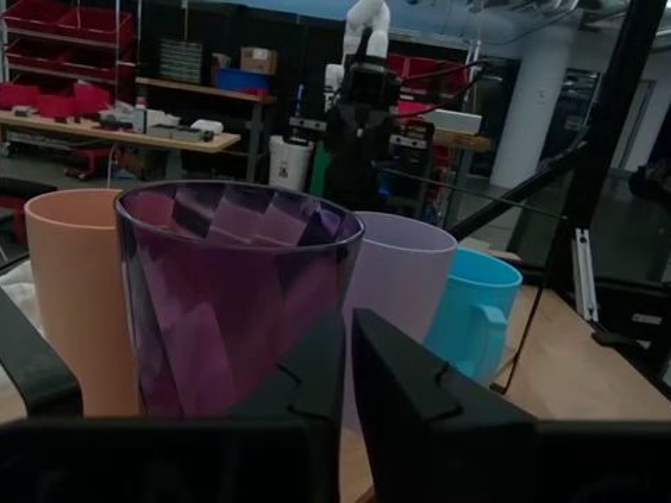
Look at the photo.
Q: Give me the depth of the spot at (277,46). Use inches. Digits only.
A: 188.3
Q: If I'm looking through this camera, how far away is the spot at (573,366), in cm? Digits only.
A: 52.5
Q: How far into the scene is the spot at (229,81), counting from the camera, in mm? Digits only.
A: 4532
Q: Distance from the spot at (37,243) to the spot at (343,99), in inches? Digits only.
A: 17.2
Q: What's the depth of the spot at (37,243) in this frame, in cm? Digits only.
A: 21.5
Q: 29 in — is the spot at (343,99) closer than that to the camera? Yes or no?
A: Yes
